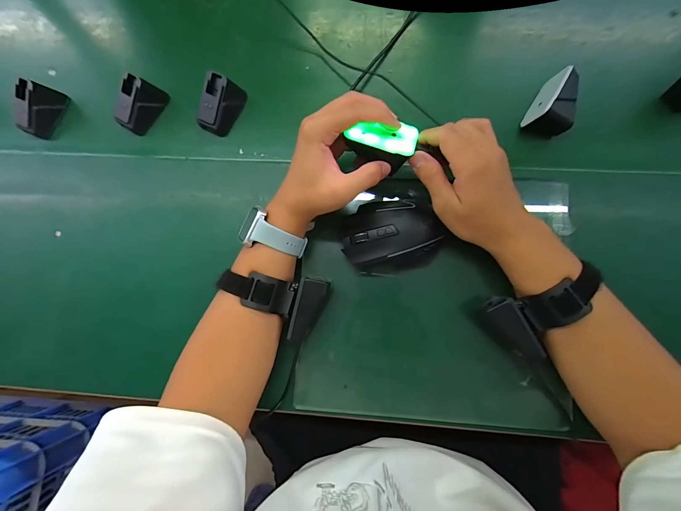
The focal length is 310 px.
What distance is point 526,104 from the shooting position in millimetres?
382

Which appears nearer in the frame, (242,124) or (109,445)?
(109,445)

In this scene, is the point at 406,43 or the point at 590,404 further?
the point at 406,43

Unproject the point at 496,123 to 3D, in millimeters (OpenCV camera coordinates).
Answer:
(196, -165, 388)

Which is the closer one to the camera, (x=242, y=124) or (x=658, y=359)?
(x=658, y=359)

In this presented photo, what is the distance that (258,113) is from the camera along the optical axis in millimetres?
412

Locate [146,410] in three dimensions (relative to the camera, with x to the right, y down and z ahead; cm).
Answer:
(-16.7, 13.3, 26.6)

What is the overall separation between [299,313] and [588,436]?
0.32 meters

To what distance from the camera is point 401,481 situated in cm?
31.6

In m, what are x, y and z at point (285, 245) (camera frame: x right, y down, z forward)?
(-0.056, -0.011, 0.317)

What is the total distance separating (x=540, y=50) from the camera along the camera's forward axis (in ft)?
1.29

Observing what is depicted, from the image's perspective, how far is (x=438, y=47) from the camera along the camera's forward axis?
407mm

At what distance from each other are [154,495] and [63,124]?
1.599 ft

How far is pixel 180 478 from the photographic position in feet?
0.72

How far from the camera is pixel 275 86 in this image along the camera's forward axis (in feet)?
1.37

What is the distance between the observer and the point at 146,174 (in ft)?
1.32

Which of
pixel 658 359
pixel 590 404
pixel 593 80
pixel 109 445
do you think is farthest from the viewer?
pixel 593 80

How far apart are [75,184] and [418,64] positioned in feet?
1.55

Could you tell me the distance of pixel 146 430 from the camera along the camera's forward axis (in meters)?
0.24

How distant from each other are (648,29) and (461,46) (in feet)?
0.75

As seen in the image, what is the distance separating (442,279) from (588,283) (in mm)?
219

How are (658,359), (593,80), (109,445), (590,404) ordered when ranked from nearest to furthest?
(109,445), (658,359), (590,404), (593,80)

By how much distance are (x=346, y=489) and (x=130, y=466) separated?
0.553ft
